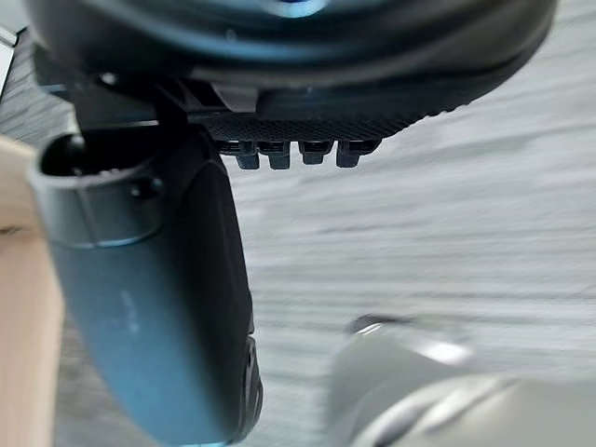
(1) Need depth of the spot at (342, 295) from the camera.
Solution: 22.0 inches.
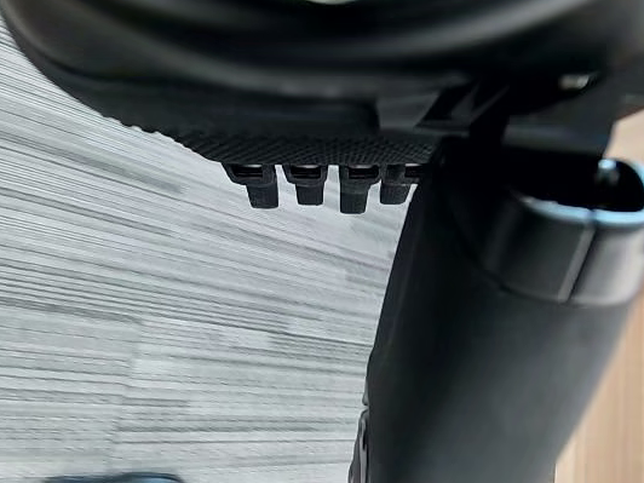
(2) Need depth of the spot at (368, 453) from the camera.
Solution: 2.6 inches.
